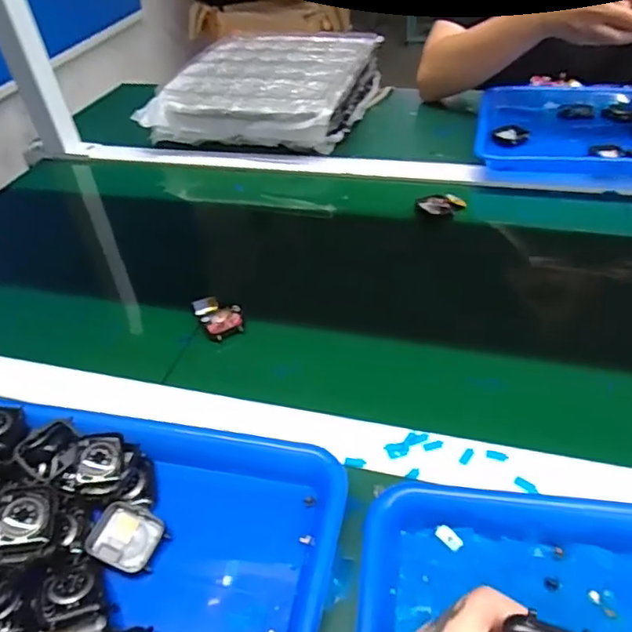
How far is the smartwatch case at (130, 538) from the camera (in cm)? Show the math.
Edge pixels: (144, 508), (110, 567)
True span ≈ 4.4 cm
Apparent span = √((144 − 110)² + (567 − 508)²) = 68 px
Focal length ≈ 550 px
Depth = focal length × true span / apparent span = 550 × 4.4 / 68 = 35.6 cm
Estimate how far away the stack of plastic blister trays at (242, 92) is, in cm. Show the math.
Edge pixels: (160, 89), (377, 102)
True span ≈ 34.7 cm
Apparent span = √((377 − 160)² + (102 − 89)²) = 217 px
Depth = focal length × true span / apparent span = 550 × 34.7 / 217 = 87.9 cm
